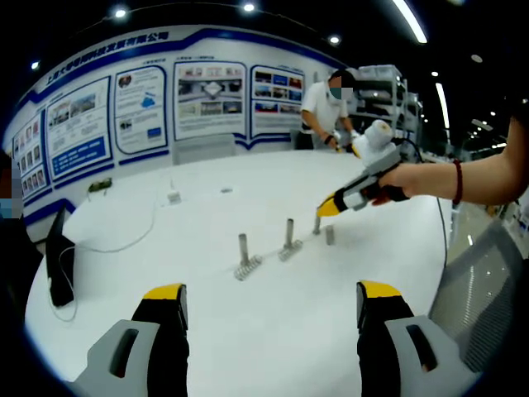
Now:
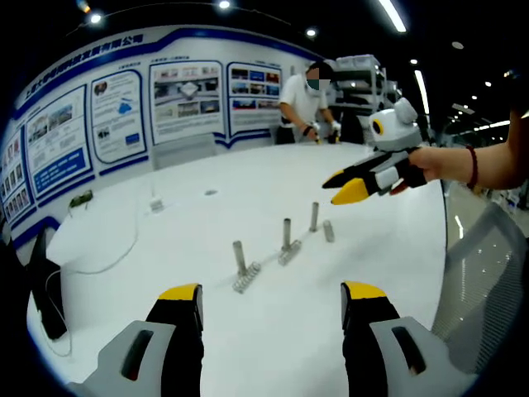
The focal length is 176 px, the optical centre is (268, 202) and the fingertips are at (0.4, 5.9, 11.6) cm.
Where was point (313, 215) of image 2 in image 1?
[317, 219]
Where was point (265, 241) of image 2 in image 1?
[269, 236]
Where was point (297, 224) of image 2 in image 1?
[300, 225]
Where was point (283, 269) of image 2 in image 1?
[283, 264]
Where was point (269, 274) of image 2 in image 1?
[270, 267]
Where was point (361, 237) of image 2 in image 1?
[361, 243]
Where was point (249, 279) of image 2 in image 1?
[250, 269]
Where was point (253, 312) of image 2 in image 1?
[249, 298]
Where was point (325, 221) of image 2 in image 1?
[327, 226]
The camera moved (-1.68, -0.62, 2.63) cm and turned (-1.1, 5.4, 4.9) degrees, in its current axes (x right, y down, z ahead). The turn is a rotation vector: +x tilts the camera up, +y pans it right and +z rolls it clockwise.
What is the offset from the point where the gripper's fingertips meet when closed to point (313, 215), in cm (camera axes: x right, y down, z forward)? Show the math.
Same point in image 1: (317, 219)
Lens distortion: small
With the camera's turn undone = (317, 219) rotated by (1.1, -5.4, -4.9) degrees = (301, 212)
Shift in x = 301 - 313 = -12 px
Pixels from centre = 301 - 268 = 33 px
Depth = (focal length × move right - pixels from centre × move ahead) / shift = (176 × (-1.68) - 33 × 2.63) / (-12) = (-295.68 - 86.79) / (-12) = -382.47 / (-12) = 31.9 cm
Right of the camera ≈ 8.4 cm
Down from the camera ≈ 2.3 cm
Offset = (right, down, depth) - fingertips = (8.4, 2.3, 31.9) - (0.4, 5.9, 11.6) = (8.0, -3.6, 20.3) cm
Between the fingers? no
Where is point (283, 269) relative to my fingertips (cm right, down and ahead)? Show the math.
Same point in image 1: (283, 264)
Lens distortion: small
With the camera's turn undone = (283, 264) rotated by (1.1, -5.4, -4.9) degrees = (271, 259)
Shift in x = 271 - 283 = -12 px
Pixels from centre = 271 - 268 = 3 px
Depth = (focal length × move right - pixels from centre × move ahead) / shift = (176 × (-1.68) - 3 × 2.63) / (-12) = (-295.68 - 7.89) / (-12) = -303.57 / (-12) = 25.3 cm
Right of the camera ≈ 2.2 cm
Down from the camera ≈ 10.1 cm
Offset = (right, down, depth) - fingertips = (2.2, 10.1, 25.3) - (0.4, 5.9, 11.6) = (1.8, 4.2, 13.7) cm
Between the fingers? no
